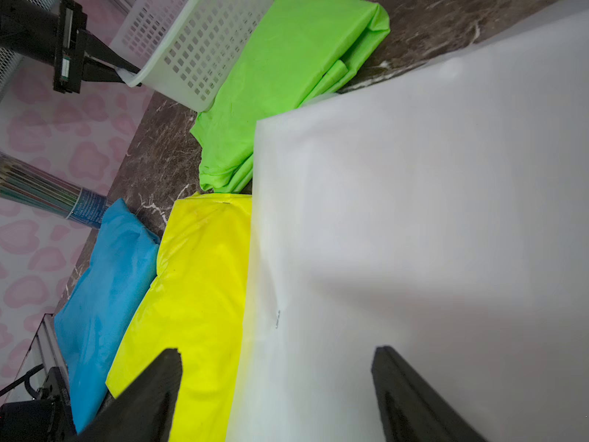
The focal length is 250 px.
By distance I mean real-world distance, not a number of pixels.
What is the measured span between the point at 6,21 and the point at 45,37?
0.032 metres

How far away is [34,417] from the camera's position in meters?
0.303

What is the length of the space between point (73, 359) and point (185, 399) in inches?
12.06

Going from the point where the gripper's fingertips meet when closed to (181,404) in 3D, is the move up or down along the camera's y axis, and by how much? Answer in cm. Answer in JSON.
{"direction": "down", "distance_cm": 7.5}

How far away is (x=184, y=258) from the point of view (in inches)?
9.35

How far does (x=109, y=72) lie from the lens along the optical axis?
32.0cm

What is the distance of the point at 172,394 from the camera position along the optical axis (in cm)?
8.5

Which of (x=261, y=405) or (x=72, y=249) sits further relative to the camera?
(x=72, y=249)

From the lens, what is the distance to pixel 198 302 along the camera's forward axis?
207mm

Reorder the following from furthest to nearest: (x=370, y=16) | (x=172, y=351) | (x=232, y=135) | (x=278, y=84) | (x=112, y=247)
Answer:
(x=112, y=247)
(x=232, y=135)
(x=278, y=84)
(x=370, y=16)
(x=172, y=351)

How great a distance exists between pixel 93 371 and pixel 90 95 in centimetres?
60.7

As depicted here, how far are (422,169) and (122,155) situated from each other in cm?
75.2

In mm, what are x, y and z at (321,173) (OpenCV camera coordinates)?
(17, -30, 168)

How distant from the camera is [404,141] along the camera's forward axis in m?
0.142

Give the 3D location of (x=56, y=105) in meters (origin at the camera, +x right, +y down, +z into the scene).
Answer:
(-0.555, -0.250, 0.526)

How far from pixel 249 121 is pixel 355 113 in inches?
5.16

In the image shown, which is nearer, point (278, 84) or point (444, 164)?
point (444, 164)

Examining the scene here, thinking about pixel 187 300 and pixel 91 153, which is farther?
pixel 91 153

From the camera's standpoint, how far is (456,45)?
0.200 metres

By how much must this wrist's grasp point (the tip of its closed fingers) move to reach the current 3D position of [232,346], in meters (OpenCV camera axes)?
(-0.038, 0.035, 0.082)

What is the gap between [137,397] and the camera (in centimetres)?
6.5

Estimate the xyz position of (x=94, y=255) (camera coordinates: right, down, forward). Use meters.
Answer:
(-0.359, 0.057, 0.411)

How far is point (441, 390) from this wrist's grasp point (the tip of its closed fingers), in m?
0.077

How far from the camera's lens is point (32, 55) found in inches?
11.05

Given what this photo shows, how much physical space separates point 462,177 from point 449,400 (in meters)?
0.092

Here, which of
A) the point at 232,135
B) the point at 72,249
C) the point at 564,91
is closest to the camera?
the point at 564,91

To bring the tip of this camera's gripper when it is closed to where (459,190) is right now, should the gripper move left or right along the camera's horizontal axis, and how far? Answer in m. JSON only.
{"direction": "right", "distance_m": 0.083}
